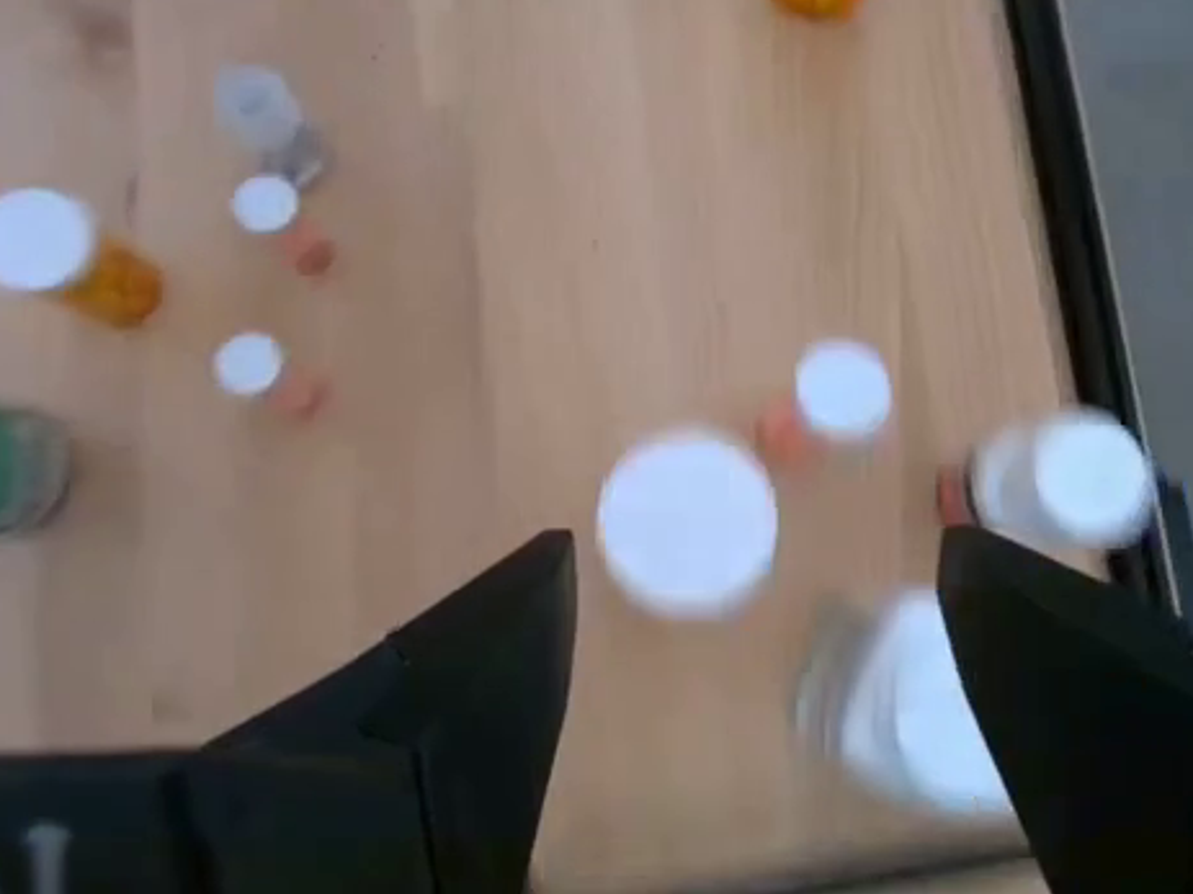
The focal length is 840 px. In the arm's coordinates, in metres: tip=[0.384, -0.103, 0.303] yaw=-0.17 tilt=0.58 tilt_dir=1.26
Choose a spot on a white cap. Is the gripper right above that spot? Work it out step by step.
White cap: at (684, 511)
Where the gripper would land: (690, 597)
Error right in the image ≈ -0.003 m
Error up in the image ≈ 0.021 m
Image right, in the arm's axes = (cos(yaw), sin(yaw)) = (cos(-0.17), sin(-0.17)) = (0.986, -0.169)
Image up, in the arm's axes = (-sin(yaw), cos(yaw)) = (0.169, 0.986)
Move = error right × image right + error up × image up = -0.003 × (0.986, -0.169) + 0.021 × (0.169, 0.986) = (0.001, 0.021) m
New position = tip + move = (0.384, -0.103) + (0.001, 0.021) = (0.385, -0.082) m
Distance to move = √(0.001² + 0.021²) = 0.021 m
Lined up (within 0.02 m)? 0.021 ≥ 0.02, so no
